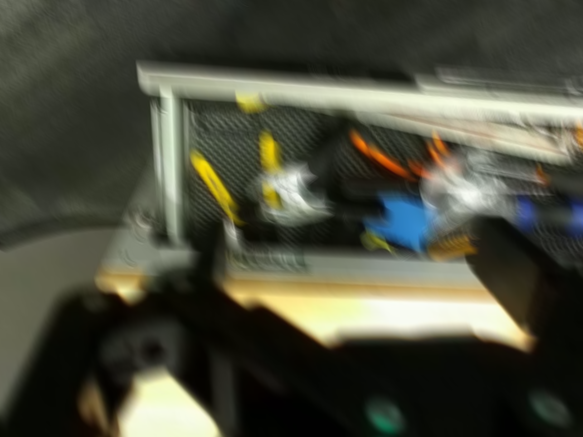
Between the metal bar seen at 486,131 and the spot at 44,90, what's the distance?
Roughly 116.3 centimetres in a straight line.

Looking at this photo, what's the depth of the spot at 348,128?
43.4 centimetres or so.

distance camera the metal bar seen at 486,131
Around 45.5 centimetres.

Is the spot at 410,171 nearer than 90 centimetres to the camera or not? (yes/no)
Yes

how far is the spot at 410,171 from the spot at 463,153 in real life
5.8 centimetres

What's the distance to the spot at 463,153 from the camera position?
Maybe 47.4 centimetres.

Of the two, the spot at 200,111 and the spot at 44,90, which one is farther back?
The spot at 44,90 sits farther back.

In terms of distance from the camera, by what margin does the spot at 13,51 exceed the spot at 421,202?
I'd say 66.6 centimetres.

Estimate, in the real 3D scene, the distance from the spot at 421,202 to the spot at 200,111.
~24.7 centimetres

